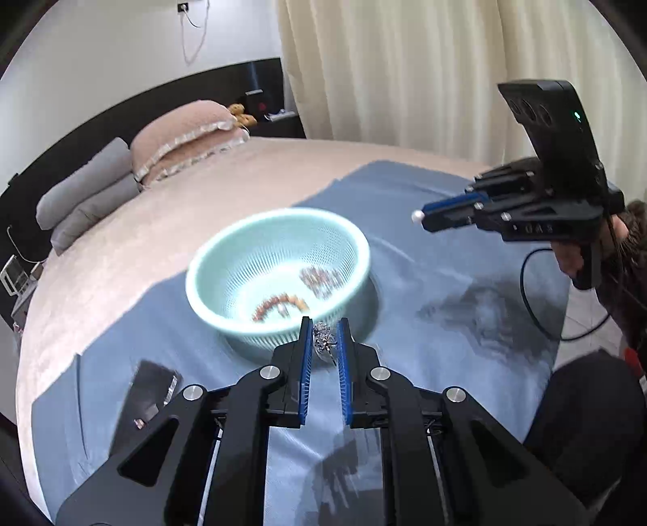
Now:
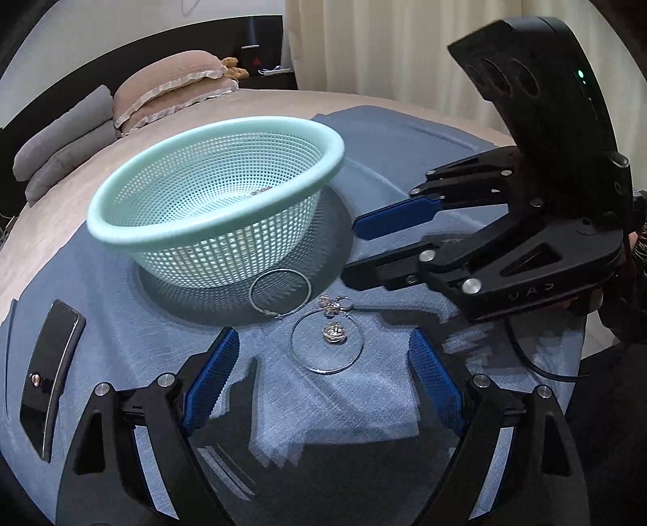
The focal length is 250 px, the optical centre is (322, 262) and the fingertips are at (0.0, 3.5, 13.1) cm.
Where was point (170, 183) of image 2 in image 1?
[234, 263]
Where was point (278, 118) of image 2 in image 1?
[314, 212]
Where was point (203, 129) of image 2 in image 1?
[254, 220]
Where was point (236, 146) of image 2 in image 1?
[282, 233]
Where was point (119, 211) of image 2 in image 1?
[205, 294]
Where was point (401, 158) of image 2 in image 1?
[408, 224]
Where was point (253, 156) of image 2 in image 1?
[298, 243]
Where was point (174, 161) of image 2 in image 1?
[235, 247]
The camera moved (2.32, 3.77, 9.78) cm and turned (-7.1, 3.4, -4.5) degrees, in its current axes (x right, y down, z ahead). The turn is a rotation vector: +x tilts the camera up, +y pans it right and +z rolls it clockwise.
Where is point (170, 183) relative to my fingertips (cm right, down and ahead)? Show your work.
Same point in image 1: (234, 263)
Lens distortion: too large to triangulate
Depth by eye: about 21.8 cm
Right of the camera: about -16.0 cm
Down from the camera: about -8.4 cm
From the fingertips = (right, down, depth) - fingertips = (-16.0, -8.4, 21.8) - (0.0, 3.5, 13.1) = (-16.0, -11.9, 8.7) cm
If I closed now, would that point be between the fingertips? no
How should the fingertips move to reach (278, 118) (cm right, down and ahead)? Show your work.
Same point in image 1: (314, 212)
Lens distortion: too large to triangulate
Depth by eye: about 22.0 cm
Right of the camera: about -4.4 cm
Down from the camera: about -14.6 cm
From the fingertips = (right, down, depth) - fingertips = (-4.4, -14.6, 22.0) - (0.0, 3.5, 13.1) = (-4.4, -18.1, 8.9) cm
If I closed now, would that point be between the fingertips? no
